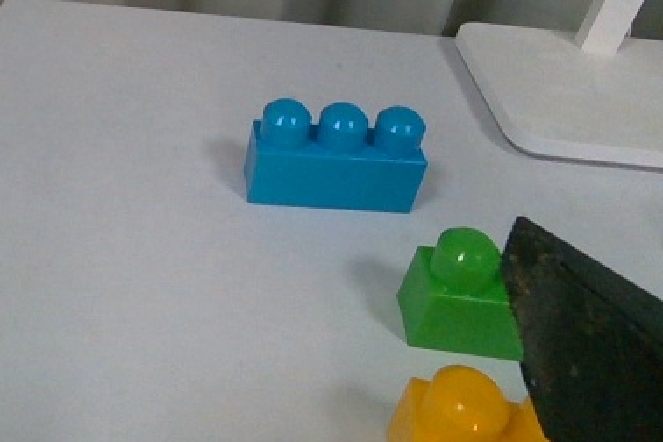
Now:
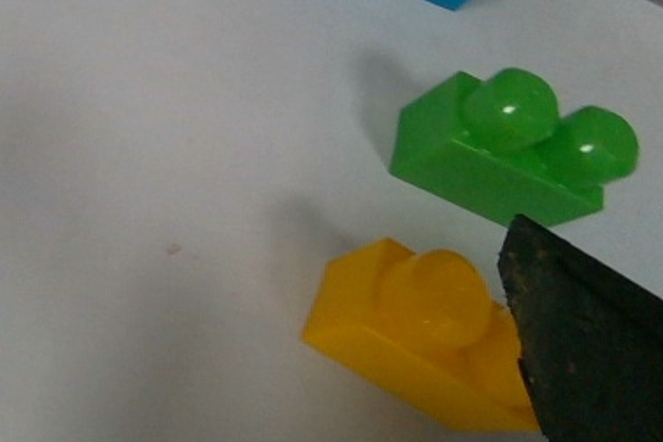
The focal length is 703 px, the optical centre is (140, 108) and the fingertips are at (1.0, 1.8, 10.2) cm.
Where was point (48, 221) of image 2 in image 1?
out of view
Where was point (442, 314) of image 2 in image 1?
[468, 410]
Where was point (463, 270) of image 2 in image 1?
[474, 374]
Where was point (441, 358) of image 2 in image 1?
out of view
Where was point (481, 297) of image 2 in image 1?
[496, 393]
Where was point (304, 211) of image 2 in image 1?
[352, 393]
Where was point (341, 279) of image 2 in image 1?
[395, 428]
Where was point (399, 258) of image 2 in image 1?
[426, 388]
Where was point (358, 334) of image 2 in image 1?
out of view
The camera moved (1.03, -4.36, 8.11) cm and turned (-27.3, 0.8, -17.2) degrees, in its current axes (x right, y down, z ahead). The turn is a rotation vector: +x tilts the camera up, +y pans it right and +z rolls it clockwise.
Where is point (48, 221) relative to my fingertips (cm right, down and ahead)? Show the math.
In image 1: out of view, so can't triangulate
Depth by eye ~ 22.4 cm
Right of the camera = (x - centre x) * depth / focal length = (48 - 140) * 22.4 / 703 = -2.9 cm
Down from the camera = (y - centre y) * depth / focal length = (221 - 108) * 22.4 / 703 = 3.6 cm
Offset = (right, down, depth) - fingertips = (-2.9, 3.6, 22.4) - (1.0, 1.8, 10.2) = (-3.9, 1.8, 12.2) cm
Between the fingers? no
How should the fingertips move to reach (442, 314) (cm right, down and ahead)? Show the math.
In image 1: (468, 410)
Lens distortion: small
Without the rotation = (468, 410) rotated by (27.3, -0.8, 17.2) degrees = (378, 134)
Parallax in y = 134 - 314 = -180 px
Pixels from centre = 134 - 108 = 26 px
Depth = (focal length * move down - pixels from centre * move ahead) / parallax = (703 * (-4.36) - 26 * 8.11) / (-180) = (-3065.08 - 210.86) / (-180) = -3275.94 / (-180) = 18.2 cm
Right of the camera = (x - centre x) * depth / focal length = (442 - 140) * 18.2 / 703 = 7.8 cm
Down from the camera = (y - centre y) * depth / focal length = (314 - 108) * 18.2 / 703 = 5.3 cm
Offset = (right, down, depth) - fingertips = (7.8, 5.3, 18.2) - (1.0, 1.8, 10.2) = (6.8, 3.5, 8.0) cm
Between the fingers? no
